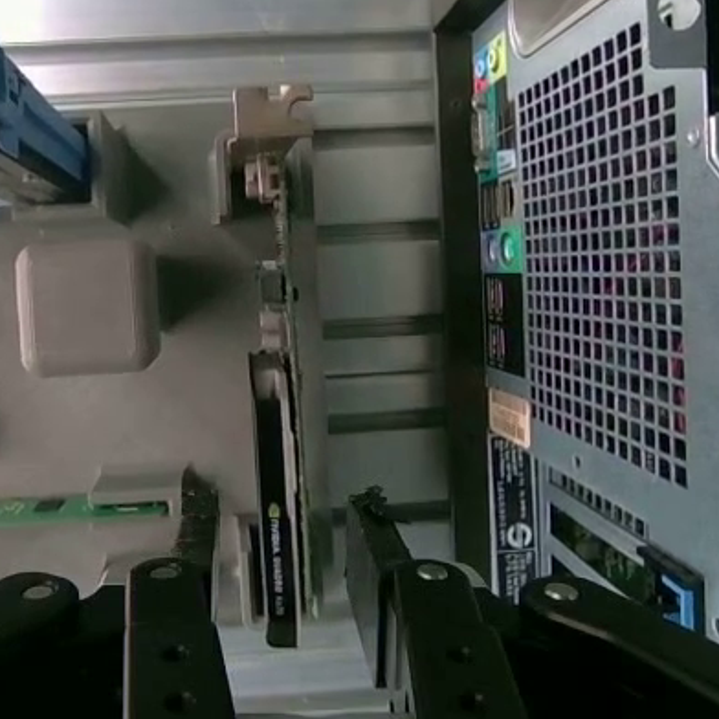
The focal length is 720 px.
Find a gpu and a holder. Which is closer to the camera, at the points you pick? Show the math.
Gpu: pixel (277, 475), depth ≈ 22.1 cm
Holder: pixel (85, 303), depth ≈ 15.4 cm
Comparison: 15.4 < 22.1
Answer: holder
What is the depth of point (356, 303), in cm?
30.3
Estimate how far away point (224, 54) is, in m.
0.299
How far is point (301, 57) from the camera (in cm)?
30.0
